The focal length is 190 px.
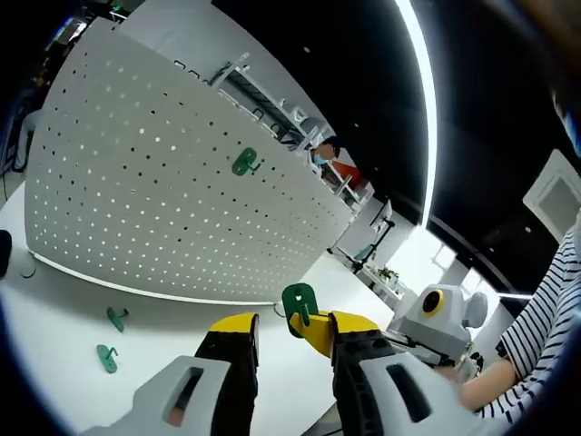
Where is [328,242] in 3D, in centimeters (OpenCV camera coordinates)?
(10.4, 5.5, 54.5)

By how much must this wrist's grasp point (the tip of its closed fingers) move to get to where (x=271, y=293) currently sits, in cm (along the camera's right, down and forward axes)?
(-5.6, 15.4, 41.0)

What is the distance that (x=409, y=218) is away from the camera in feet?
15.668

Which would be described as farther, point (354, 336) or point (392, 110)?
point (392, 110)

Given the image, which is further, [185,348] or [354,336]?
[185,348]

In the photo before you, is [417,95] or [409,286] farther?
[409,286]

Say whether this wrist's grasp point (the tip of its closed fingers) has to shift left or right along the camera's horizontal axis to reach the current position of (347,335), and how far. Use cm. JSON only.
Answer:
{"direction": "right", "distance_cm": 2.8}

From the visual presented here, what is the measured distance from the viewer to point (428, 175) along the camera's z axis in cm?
227.2

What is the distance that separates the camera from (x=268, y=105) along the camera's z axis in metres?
2.299

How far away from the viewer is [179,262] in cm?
29.8

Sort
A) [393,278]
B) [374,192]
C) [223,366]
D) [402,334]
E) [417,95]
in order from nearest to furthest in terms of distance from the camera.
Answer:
[223,366], [402,334], [417,95], [393,278], [374,192]

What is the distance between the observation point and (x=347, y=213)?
0.520 m

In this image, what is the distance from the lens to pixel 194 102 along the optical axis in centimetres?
18.1

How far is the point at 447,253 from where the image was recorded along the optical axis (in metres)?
4.048

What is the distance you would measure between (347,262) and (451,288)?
211.8 cm

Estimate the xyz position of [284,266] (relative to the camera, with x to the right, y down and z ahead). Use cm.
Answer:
(-1.9, 11.0, 48.8)

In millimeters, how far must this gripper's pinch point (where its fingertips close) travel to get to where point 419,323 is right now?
135

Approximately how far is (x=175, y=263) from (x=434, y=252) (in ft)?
18.997

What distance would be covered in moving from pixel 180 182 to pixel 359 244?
5.059 meters

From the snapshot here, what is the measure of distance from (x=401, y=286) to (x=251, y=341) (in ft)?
17.866

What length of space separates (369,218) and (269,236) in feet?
16.862

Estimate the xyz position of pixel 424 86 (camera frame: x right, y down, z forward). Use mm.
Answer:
(1176, -1216, 1063)

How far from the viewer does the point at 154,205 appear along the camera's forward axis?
222 mm

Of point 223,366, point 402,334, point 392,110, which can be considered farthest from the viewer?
point 392,110

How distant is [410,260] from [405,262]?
0.589 ft

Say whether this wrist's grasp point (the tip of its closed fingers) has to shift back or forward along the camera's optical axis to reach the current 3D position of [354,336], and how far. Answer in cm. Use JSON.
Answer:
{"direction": "back", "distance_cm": 5.0}

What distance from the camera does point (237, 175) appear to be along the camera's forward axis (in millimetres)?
278
